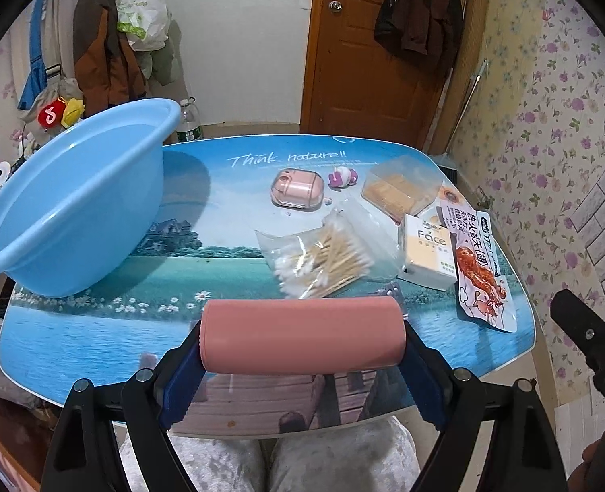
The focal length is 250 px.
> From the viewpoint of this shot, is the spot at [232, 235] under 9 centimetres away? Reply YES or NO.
NO
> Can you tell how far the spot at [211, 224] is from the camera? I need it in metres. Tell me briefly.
The estimated depth of the spot at [211, 224] from the camera is 0.214 metres.
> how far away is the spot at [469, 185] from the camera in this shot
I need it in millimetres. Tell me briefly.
The camera sees the spot at [469, 185] at a depth of 1215 millimetres.
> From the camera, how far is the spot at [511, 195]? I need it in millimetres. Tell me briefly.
The spot at [511, 195] sits 886 millimetres from the camera.
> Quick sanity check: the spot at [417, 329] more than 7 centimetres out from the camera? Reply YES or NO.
YES
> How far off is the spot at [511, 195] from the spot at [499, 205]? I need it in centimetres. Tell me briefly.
Measured in 3D, the distance from the spot at [499, 205] to the spot at [511, 195] is 10.8 centimetres.
